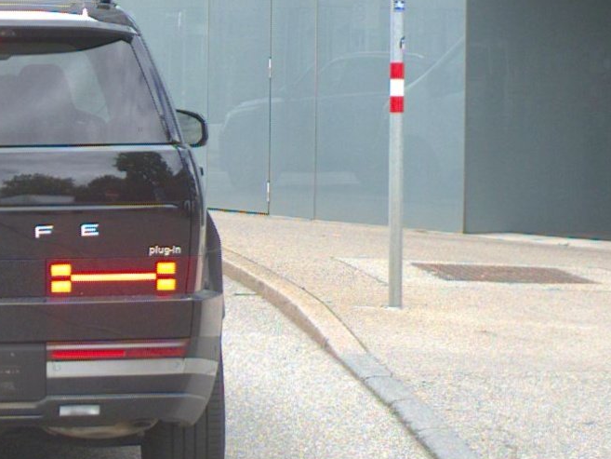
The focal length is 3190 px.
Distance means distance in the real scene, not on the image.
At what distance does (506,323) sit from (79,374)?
7.68 m

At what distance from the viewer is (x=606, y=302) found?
61.0 ft

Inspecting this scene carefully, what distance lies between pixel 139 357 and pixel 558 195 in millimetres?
18043

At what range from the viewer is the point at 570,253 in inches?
941

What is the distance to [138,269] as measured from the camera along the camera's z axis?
9.83 meters

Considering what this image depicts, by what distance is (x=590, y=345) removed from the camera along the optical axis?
16.2 m

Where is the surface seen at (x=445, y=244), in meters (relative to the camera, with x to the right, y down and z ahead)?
(1.06, 0.11, 24.35)

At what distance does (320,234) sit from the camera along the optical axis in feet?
81.9

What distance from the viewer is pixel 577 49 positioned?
27.6 m

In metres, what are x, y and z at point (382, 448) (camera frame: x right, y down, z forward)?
(0.30, 0.85, 12.47)

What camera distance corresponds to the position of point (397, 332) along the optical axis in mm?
16625

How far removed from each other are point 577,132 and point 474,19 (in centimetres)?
133

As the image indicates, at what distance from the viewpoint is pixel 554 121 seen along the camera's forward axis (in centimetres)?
2742

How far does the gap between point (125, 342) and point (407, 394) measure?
417 centimetres

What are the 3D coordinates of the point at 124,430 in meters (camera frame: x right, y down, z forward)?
(-0.56, 0.62, 9.83)

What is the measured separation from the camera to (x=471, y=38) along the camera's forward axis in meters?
27.5
